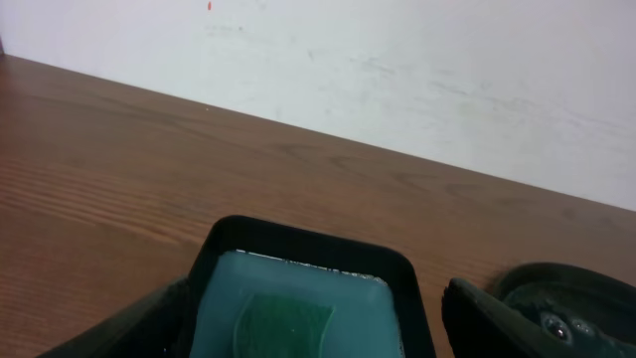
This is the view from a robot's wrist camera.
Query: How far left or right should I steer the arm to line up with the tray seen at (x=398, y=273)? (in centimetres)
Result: 7.6 centimetres to the right
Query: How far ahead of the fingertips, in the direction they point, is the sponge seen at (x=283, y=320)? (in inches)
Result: 4.4 inches
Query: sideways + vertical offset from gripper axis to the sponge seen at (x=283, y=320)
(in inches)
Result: 1.1 inches to the left; 5.6 inches down
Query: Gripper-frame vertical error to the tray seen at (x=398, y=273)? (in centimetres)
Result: 14.4 centimetres down
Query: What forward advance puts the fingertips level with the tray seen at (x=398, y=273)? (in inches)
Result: 6.6 inches
